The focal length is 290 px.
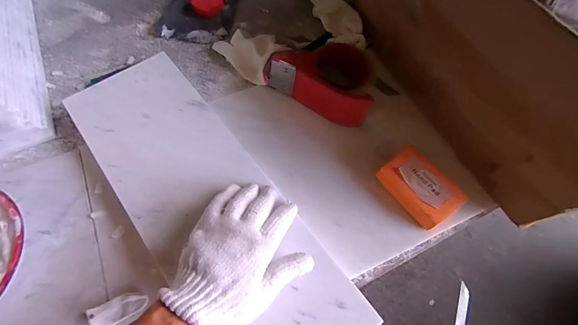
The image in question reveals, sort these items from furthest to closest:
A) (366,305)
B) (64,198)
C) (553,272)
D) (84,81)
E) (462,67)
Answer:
(553,272), (84,81), (64,198), (462,67), (366,305)

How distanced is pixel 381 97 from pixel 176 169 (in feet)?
1.03

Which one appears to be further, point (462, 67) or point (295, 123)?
point (295, 123)

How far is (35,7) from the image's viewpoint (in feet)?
1.76

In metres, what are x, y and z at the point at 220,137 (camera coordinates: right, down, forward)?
(-0.090, -0.032, 0.386)

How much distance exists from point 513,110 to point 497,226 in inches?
40.43

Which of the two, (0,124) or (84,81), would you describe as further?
(84,81)

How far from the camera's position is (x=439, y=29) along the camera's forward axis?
13.50 inches

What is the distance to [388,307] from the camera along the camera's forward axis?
1.02 metres

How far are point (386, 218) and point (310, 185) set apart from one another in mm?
104

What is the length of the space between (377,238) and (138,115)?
0.35 metres

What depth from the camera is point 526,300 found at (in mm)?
1032

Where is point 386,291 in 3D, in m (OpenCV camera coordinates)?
(0.341, 0.452, 1.031)

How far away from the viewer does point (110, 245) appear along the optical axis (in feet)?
1.13

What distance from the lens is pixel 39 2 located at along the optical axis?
1.787 feet

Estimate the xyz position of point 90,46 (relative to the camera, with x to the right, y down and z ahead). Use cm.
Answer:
(-33.7, -19.8, 49.8)

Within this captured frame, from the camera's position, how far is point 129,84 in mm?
411

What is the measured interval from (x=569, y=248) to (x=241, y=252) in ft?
4.61

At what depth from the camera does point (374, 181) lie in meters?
0.39

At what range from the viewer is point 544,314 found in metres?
1.00

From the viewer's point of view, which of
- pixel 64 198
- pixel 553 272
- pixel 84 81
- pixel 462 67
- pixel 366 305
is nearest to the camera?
pixel 366 305

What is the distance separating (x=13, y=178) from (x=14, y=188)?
0.064ft

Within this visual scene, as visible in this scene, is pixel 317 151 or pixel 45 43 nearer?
pixel 317 151
